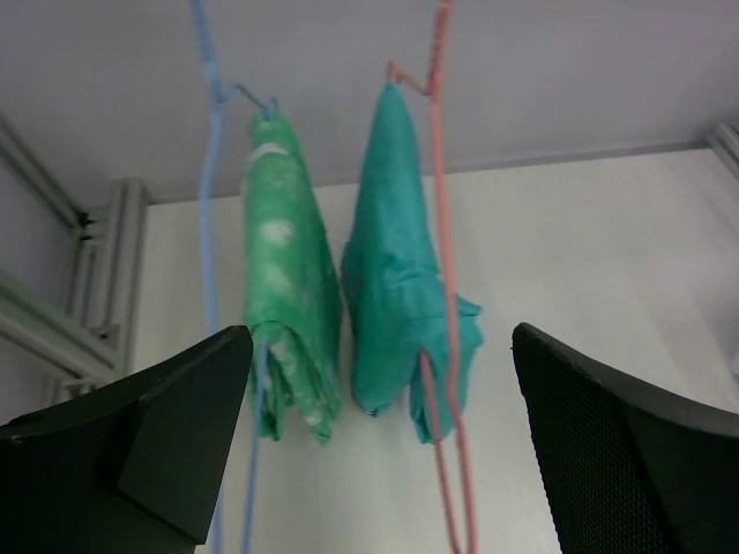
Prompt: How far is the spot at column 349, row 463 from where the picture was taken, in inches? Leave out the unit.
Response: 20.6

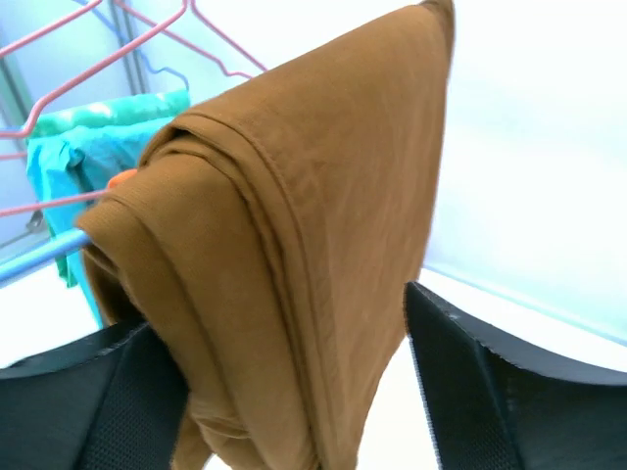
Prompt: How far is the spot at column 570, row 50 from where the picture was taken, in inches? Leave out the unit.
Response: 17.4

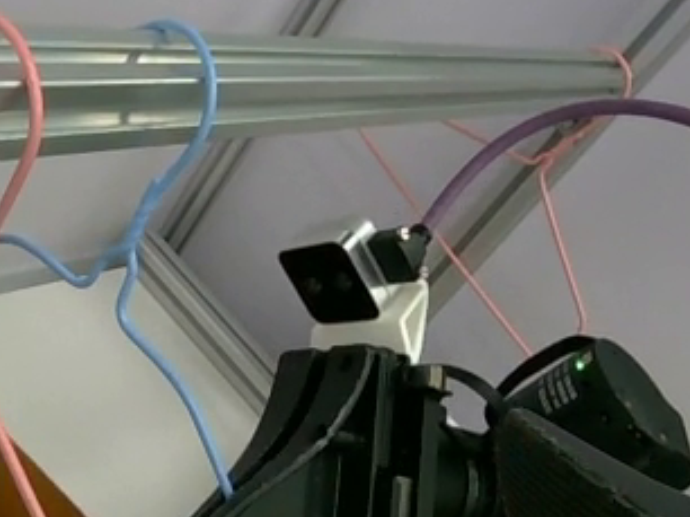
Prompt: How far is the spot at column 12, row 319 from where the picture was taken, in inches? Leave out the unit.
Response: 33.9

